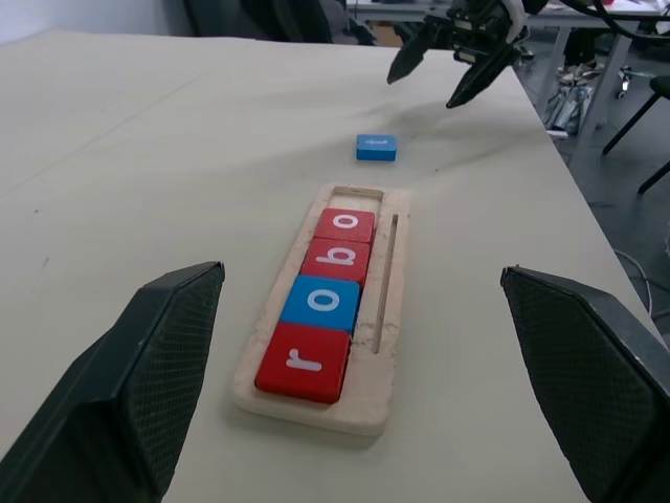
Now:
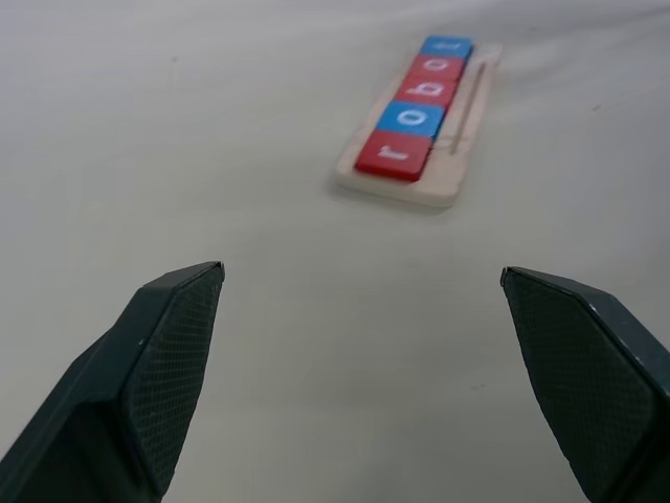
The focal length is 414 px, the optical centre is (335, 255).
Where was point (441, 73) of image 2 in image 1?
[352, 234]
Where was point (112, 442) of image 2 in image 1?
on the gripper
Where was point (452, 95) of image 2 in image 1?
[367, 262]
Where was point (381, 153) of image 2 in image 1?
[289, 361]
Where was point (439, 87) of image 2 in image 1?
[351, 253]
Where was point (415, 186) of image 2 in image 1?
[334, 410]
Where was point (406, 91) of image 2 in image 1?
[315, 259]
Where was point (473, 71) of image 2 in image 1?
[386, 224]
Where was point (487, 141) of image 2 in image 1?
[413, 320]
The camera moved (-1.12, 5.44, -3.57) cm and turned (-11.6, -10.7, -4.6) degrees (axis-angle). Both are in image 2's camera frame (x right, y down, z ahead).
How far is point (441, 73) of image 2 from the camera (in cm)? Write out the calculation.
Match in image 1: (352, 234)
Lens distortion: small
Corrected for the turn = (352, 234) rotated by (11.6, 10.7, 4.6) degrees = (438, 151)
Disparity in y = 151 - 73 = 78 px
Pixels from centre = 151 - 255 = -104 px
Depth = (focal length * move down - pixels from centre * move ahead) / disparity = (414 * 5.44 - (-104) * (-3.57)) / 78 = (2252.16 - 371.28) / 78 = 1880.88 / 78 = 24.1 cm
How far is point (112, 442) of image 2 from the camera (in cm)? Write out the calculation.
Match in image 1: it moves with the camera, so can't triangulate
Estimated depth ≈ 5.8 cm
